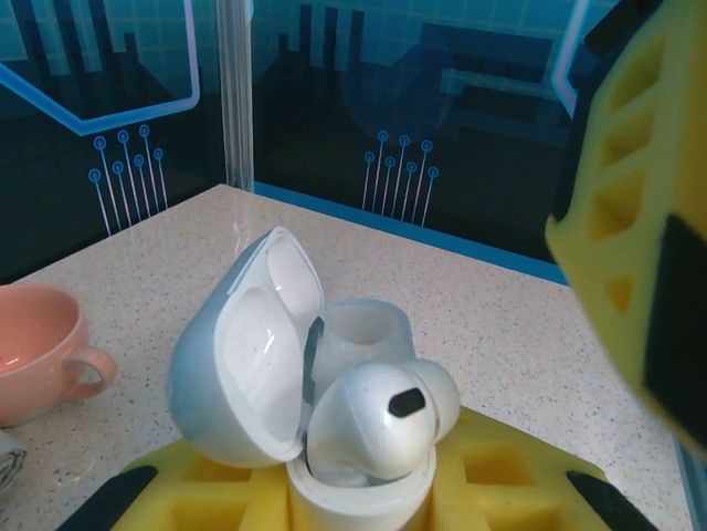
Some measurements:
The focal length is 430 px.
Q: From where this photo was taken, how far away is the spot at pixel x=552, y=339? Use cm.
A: 50.0 centimeters
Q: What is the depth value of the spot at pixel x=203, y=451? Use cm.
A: 5.2 centimeters
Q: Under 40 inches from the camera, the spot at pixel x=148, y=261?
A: yep
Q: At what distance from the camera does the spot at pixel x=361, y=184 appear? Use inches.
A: 29.3 inches
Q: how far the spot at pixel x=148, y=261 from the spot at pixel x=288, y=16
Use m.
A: 0.429 meters
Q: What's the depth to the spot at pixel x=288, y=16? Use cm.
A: 66.2 centimeters
